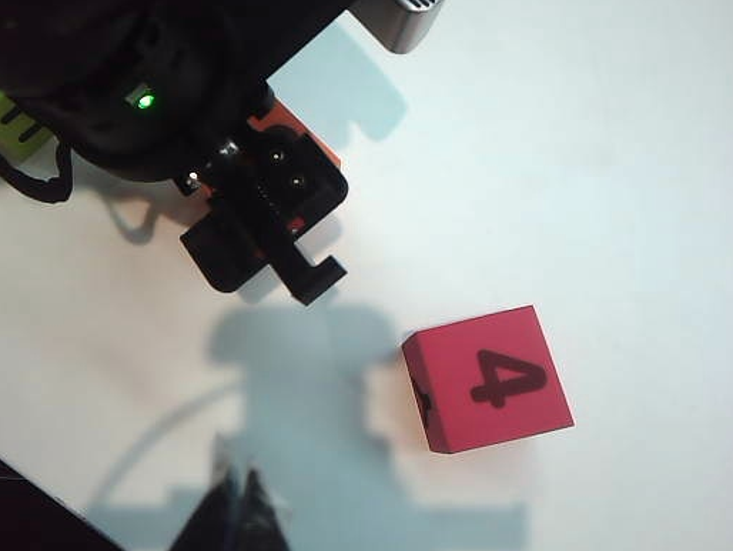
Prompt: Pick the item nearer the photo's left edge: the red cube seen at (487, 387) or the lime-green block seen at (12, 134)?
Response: the lime-green block

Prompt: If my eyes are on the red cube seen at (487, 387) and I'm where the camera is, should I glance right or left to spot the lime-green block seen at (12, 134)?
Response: left

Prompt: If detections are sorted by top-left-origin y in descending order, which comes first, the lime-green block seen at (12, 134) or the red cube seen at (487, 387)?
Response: the red cube

